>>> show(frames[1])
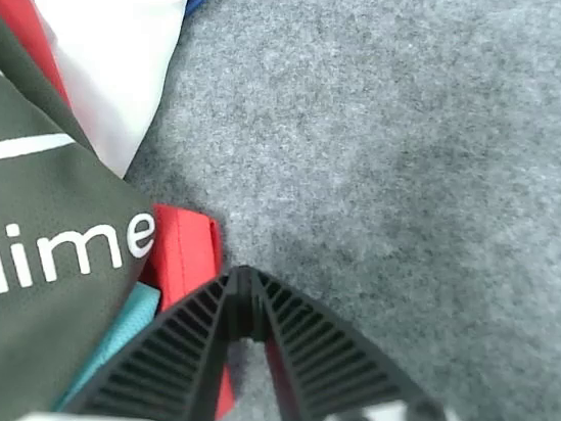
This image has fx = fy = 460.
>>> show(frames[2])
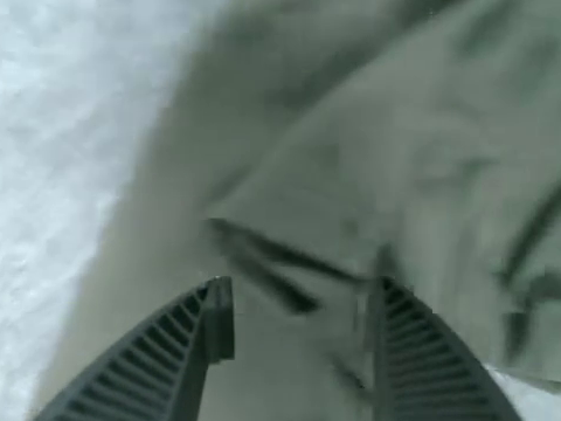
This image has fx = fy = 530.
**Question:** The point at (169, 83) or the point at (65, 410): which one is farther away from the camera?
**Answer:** the point at (169, 83)

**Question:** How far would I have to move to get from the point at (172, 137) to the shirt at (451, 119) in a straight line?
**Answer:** 99 millimetres

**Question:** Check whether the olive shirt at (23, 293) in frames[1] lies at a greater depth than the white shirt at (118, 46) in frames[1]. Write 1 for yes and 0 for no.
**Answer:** 0

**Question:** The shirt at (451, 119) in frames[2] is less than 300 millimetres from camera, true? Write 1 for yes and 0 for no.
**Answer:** 1

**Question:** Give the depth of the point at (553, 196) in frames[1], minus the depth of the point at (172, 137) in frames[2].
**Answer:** -39 millimetres

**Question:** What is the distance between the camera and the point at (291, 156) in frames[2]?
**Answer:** 174 millimetres

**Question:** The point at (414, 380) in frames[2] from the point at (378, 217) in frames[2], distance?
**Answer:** 88 millimetres

